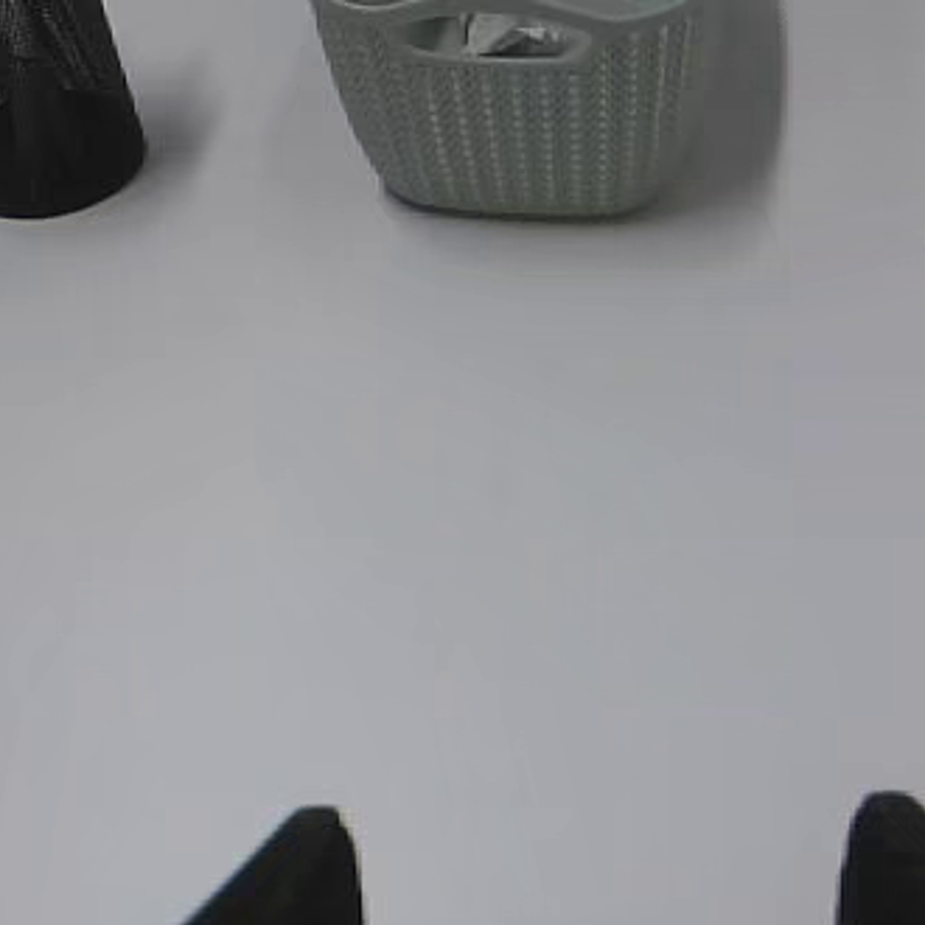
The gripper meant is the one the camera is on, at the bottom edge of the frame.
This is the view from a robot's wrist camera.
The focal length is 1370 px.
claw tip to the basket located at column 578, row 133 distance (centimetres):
42.2
